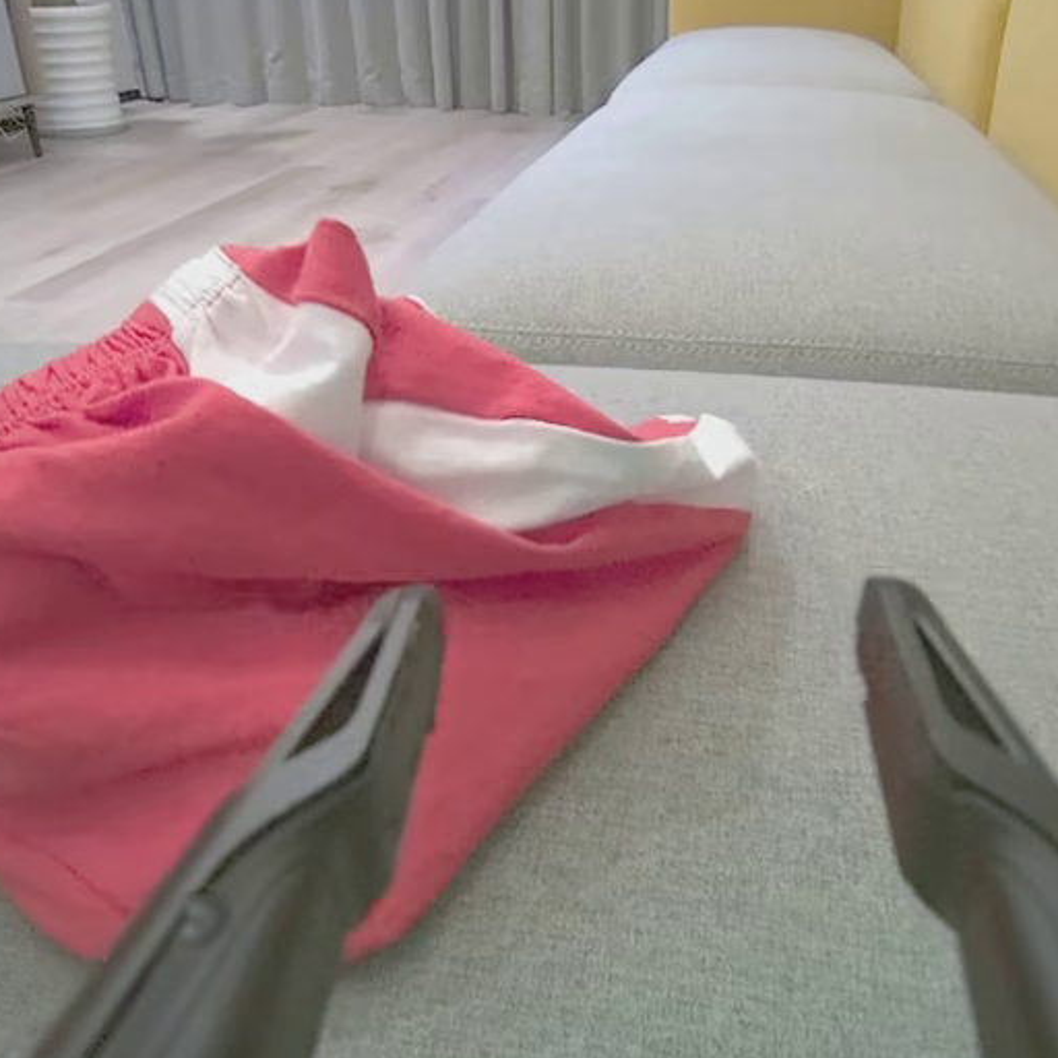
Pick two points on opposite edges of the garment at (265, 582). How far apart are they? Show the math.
Actual span ≈ 14.7 cm
Edge pixels: (2, 880), (480, 341)
Apparent span = √((480 − 2)² + (880 − 341)²) = 720 px
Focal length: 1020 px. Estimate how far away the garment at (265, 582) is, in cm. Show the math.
Depth = focal length × actual span ÷ apparent span = 1020 × 14.7 ÷ 720 = 20.8 cm
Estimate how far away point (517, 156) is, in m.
2.877
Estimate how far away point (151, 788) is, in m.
0.198
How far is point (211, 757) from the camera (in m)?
0.198
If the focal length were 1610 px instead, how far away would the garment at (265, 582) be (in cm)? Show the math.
Depth = focal length × actual span ÷ apparent span = 1610 × 14.7 ÷ 720 = 32.9 cm
